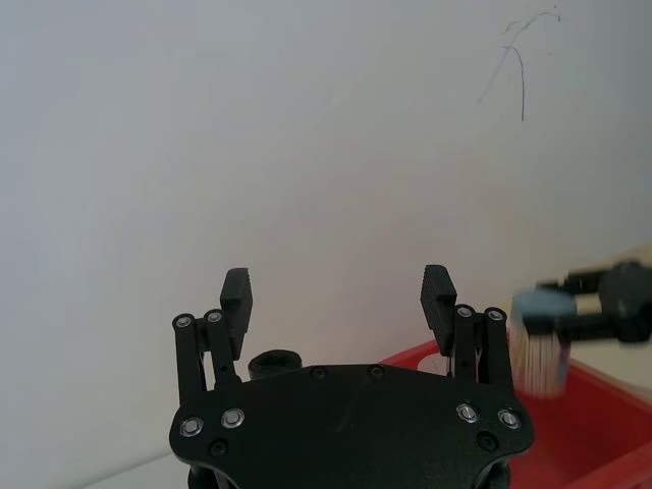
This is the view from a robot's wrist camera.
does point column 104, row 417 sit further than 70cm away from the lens no
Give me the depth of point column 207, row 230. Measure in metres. ~0.474m
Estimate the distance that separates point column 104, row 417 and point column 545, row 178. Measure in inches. ~27.5in
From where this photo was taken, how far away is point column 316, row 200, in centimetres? ~51.3cm
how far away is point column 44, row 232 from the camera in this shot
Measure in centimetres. ~41.3cm
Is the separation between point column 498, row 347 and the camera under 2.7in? no
